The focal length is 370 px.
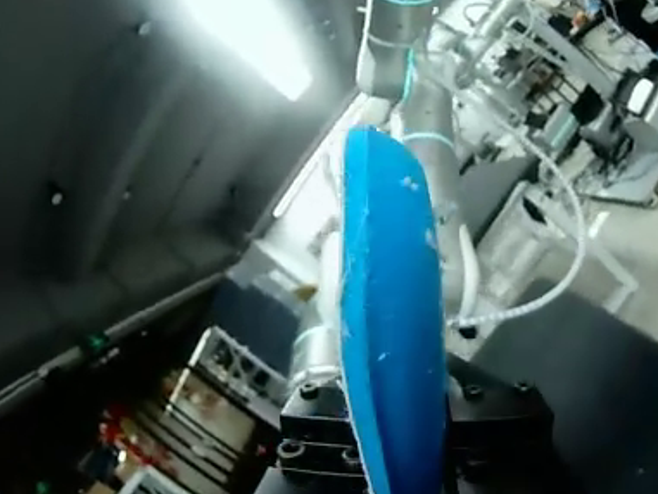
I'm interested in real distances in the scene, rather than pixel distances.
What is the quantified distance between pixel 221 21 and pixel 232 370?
11.761ft

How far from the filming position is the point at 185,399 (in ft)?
12.032

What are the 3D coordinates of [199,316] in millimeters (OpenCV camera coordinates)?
(-1819, 959, 4777)

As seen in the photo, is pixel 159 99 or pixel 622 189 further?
pixel 159 99

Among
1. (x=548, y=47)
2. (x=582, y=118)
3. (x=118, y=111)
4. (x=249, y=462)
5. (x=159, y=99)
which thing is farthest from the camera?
(x=249, y=462)

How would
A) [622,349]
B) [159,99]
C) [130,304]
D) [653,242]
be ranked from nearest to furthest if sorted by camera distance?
[622,349], [653,242], [159,99], [130,304]

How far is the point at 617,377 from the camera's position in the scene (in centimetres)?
28.4

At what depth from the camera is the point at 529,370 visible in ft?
1.484

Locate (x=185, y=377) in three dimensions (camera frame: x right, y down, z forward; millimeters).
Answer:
(-1759, 1521, 3913)

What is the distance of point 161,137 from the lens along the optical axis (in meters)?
2.945

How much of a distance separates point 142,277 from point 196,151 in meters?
1.568

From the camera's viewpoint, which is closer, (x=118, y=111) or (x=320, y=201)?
(x=118, y=111)

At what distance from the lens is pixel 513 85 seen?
10.821 feet

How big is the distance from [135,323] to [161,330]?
0.577m

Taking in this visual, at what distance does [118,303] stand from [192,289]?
1304 mm

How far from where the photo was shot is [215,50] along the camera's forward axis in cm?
267.6

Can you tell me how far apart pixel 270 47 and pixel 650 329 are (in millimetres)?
2846

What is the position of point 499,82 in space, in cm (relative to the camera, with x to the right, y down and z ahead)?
(180.1, -181.6, 337.4)

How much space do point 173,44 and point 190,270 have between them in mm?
3135

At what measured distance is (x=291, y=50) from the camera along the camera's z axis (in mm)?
2655

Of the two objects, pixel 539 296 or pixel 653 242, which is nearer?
pixel 539 296

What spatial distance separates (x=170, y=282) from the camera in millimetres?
4411

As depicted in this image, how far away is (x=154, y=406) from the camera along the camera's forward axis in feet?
11.087
